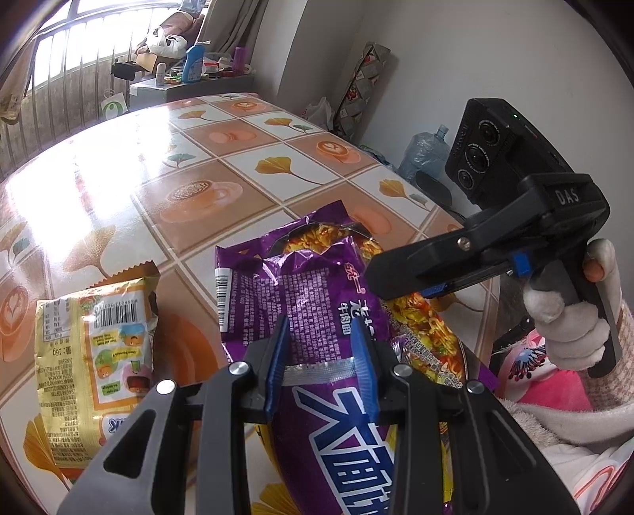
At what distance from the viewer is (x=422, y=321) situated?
0.12 m

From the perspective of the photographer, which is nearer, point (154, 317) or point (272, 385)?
point (272, 385)

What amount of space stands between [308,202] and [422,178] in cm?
115.2

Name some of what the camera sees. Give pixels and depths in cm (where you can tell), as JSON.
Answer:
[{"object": "barred window", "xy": [67, 60]}, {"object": "water bottle", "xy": [422, 153]}, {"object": "purple noodle wrapper", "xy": [317, 301], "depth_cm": 12.5}, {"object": "table", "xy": [119, 186], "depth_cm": 16.0}]

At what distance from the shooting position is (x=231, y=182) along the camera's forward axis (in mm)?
201

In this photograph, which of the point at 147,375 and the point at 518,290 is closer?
the point at 147,375

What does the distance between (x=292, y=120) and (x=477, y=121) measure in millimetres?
306

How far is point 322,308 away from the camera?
0.12m

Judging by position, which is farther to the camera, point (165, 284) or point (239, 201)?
point (239, 201)

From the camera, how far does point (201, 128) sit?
0.852 feet

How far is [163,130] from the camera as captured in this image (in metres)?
0.24

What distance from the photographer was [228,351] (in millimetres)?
105

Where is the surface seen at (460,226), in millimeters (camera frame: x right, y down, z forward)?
(186, -51, 274)

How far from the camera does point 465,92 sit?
0.99m

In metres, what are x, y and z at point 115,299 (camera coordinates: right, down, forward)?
(-0.098, 0.016, 0.087)

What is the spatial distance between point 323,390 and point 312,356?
1.7cm

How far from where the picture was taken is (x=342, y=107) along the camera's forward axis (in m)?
1.36

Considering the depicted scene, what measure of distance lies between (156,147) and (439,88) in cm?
160.5
